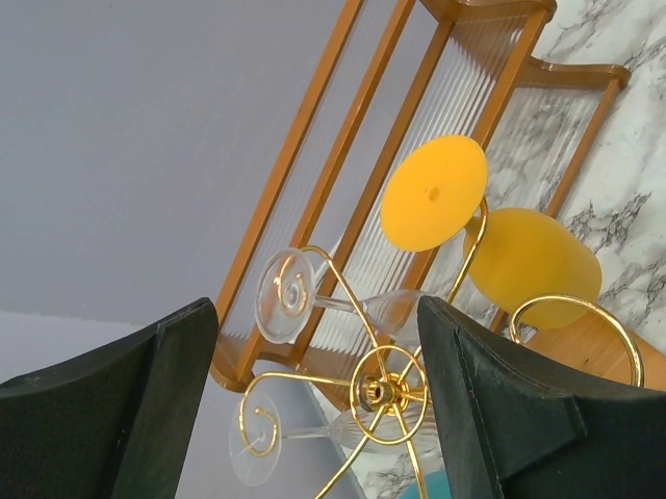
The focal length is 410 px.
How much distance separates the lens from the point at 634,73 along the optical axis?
487 mm

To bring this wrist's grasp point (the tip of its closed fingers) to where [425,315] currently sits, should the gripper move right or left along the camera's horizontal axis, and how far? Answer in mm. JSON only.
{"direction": "right", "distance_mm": 38}

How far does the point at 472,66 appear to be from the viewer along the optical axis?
547 mm

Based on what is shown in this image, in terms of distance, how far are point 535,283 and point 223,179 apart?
480 millimetres

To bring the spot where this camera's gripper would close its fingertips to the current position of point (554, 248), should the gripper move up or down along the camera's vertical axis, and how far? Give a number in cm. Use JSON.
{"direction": "up", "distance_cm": 2.3}

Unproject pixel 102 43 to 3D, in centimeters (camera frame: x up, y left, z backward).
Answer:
(24.0, 26.6, -45.7)

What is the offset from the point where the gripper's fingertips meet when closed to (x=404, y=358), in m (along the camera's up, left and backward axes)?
(-0.043, -0.047, -0.094)

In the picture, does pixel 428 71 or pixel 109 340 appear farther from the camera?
pixel 109 340

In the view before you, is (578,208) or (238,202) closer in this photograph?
(578,208)

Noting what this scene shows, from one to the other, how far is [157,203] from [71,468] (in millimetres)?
581

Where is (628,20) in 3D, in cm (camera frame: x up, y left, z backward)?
(29.6, -36.7, -50.9)

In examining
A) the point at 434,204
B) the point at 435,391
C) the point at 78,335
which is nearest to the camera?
the point at 435,391

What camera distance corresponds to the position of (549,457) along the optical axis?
0.06 meters

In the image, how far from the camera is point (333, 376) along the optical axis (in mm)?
510

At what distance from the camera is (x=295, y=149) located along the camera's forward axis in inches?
17.32

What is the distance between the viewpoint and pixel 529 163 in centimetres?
55.3

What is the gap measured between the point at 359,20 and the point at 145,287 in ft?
1.67

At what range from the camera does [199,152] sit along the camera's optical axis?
0.58 m

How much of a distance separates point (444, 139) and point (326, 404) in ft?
1.91

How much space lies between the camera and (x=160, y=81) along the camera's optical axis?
0.51m

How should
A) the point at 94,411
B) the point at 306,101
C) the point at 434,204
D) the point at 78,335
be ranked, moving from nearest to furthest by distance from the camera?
the point at 94,411, the point at 434,204, the point at 306,101, the point at 78,335

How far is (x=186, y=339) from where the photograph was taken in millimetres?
118

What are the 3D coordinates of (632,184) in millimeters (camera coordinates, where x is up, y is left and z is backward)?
(80, -336, -459)

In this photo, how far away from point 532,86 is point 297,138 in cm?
36.7

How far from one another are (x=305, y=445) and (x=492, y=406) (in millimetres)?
668

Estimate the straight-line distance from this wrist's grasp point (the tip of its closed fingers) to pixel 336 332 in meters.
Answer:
0.51
